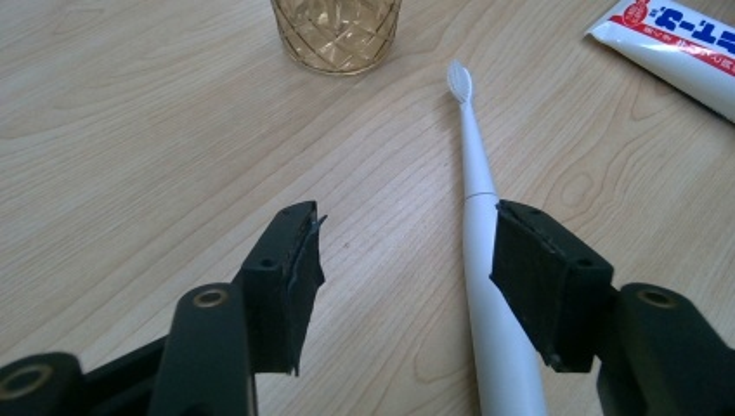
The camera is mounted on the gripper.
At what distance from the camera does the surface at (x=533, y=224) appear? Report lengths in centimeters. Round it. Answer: 8
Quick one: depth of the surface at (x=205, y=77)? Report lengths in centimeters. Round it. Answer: 22
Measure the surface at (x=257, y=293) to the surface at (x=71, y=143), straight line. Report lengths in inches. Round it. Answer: 8
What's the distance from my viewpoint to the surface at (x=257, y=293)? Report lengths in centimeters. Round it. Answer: 7
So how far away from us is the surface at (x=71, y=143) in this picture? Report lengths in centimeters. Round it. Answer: 20
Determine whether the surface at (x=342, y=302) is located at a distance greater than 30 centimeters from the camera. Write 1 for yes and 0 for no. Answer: 0
